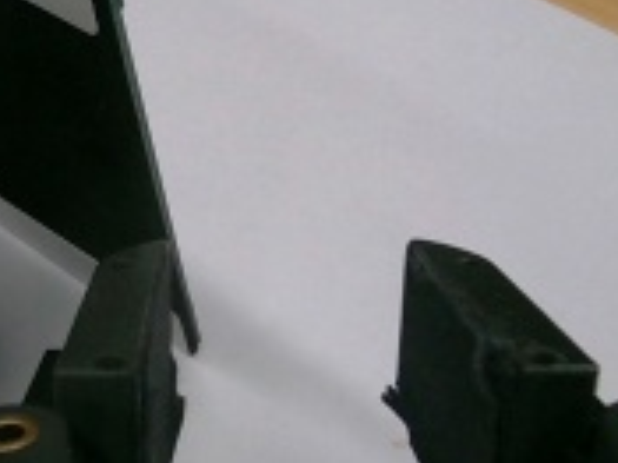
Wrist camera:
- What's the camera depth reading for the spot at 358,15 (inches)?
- 14.4 inches.
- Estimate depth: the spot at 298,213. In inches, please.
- 10.8 inches.
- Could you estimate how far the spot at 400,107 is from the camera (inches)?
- 12.7 inches.
